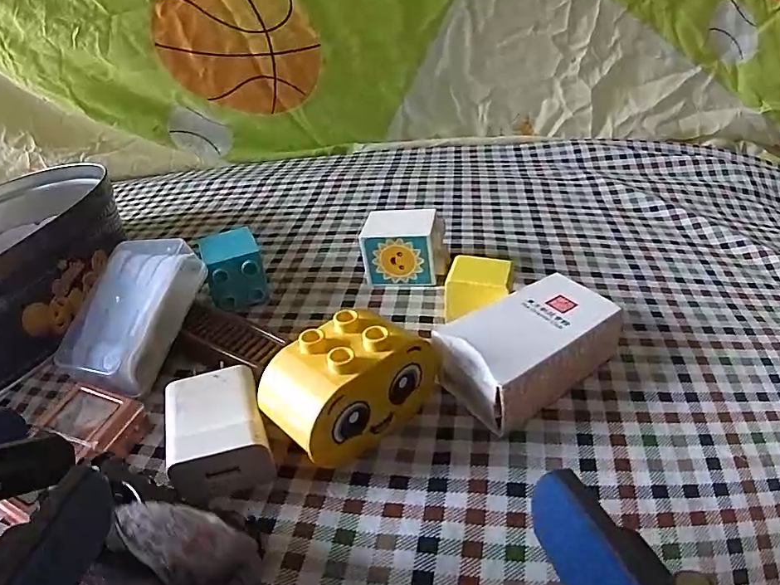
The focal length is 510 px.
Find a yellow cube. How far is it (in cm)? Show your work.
Pixel: (477, 285)
Edge pixels: (444, 288), (512, 288)
Apparent span = 512 − 444 = 68 px
Real span ≈ 3.1 cm
Depth = focal length × real span / apparent span = 510 × 3.1 / 68 = 23.2 cm
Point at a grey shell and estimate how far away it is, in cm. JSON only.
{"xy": [174, 567], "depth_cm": 12.5}
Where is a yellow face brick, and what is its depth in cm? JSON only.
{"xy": [348, 385], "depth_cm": 16.4}
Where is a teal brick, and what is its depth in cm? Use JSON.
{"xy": [236, 269], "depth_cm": 26.7}
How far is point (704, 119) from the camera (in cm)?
36.1
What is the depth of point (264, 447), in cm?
16.9
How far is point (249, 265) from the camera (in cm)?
26.7
